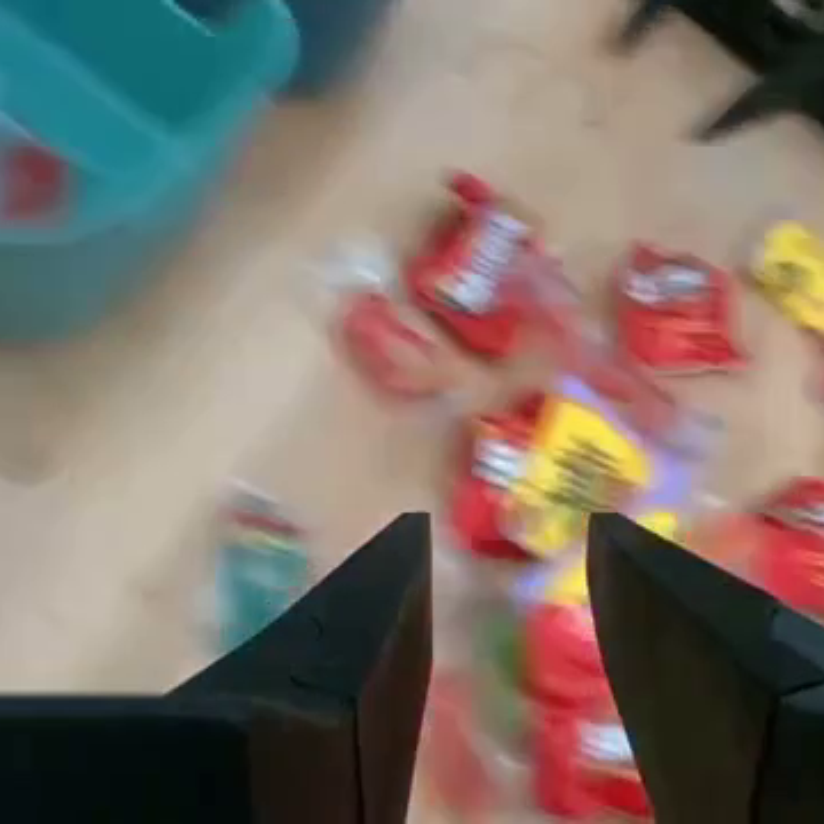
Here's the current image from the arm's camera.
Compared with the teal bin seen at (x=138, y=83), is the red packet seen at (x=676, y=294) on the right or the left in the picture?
right
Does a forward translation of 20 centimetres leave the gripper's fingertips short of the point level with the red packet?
yes
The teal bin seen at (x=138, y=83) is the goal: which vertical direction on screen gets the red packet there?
up
